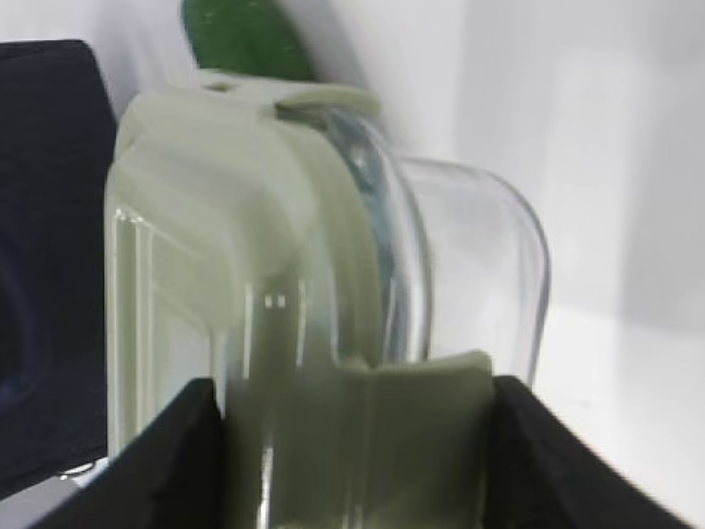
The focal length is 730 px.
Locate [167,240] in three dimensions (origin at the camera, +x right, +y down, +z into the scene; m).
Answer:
(-0.032, -0.004, 0.129)

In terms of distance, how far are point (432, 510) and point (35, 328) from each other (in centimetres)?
32.3

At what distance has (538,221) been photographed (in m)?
0.238

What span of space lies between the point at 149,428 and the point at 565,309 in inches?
6.56

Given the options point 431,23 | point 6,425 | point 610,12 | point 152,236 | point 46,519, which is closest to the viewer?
point 46,519

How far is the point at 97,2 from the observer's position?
19.45 inches

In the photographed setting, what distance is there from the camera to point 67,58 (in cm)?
40.1

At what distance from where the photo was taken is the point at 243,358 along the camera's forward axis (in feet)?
0.325

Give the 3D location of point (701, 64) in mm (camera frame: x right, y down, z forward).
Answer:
(92, -53, 195)

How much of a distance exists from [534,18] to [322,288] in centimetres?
17.2

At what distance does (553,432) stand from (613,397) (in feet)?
0.469

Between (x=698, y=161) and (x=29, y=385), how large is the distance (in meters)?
0.326

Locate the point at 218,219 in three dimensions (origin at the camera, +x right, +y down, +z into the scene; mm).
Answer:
(-20, -7, 107)

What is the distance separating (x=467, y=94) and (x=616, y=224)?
7.2 cm

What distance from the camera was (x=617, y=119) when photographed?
8.48 inches

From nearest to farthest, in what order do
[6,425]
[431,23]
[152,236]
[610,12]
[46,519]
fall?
[46,519] < [152,236] < [610,12] < [431,23] < [6,425]

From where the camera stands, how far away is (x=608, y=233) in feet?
0.726

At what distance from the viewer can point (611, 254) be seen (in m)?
0.222

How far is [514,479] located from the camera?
0.101 meters

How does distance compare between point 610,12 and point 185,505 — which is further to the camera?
point 610,12

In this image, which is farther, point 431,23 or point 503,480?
point 431,23

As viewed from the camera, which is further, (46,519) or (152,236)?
(152,236)

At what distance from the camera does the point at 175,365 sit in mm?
135
